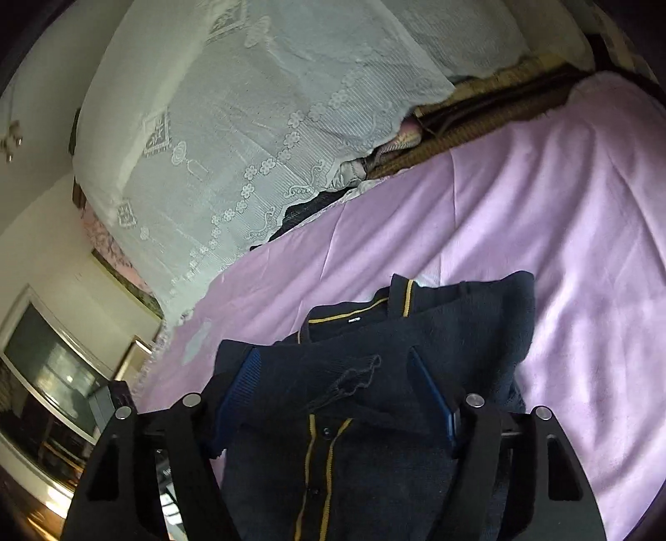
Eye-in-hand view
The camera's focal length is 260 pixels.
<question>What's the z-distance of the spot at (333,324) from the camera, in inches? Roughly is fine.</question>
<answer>12 inches</answer>
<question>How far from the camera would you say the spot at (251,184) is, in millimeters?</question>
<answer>685 millimeters</answer>
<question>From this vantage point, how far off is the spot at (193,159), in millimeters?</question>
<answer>642 millimeters</answer>
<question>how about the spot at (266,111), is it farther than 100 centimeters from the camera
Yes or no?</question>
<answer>no</answer>
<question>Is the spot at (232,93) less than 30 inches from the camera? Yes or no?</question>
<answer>yes</answer>
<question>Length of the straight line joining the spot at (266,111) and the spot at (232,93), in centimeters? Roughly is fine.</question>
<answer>12 centimeters</answer>
